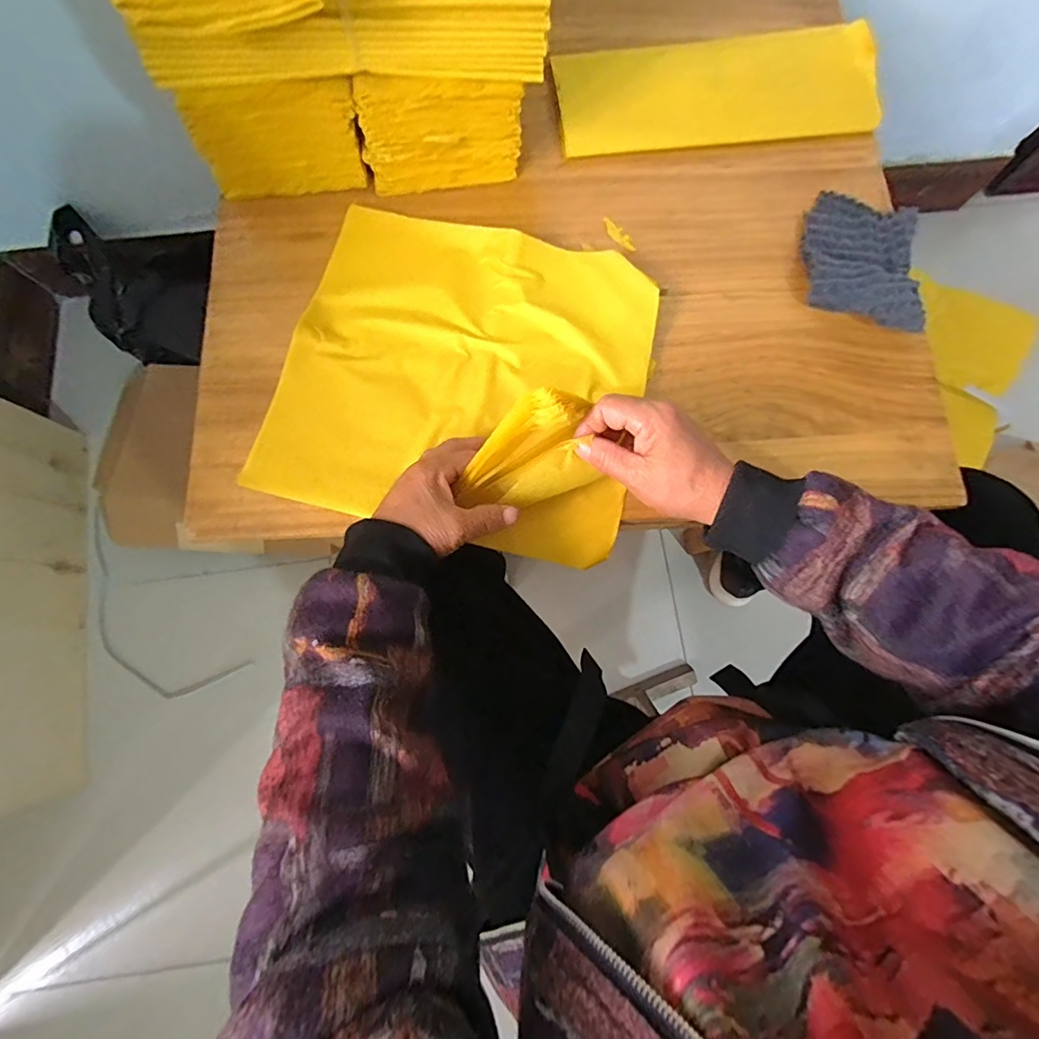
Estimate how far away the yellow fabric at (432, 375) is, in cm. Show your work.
Edge pixels: (262, 422), (624, 510)
Actual span ≈ 30.4 cm
Span in the image = √((624 − 262)² + (510 − 422)²) = 373 px
Focal length ≈ 490 px
Distance = focal length × actual span / span in the image = 490 × 30.4 / 373 = 39.9 cm
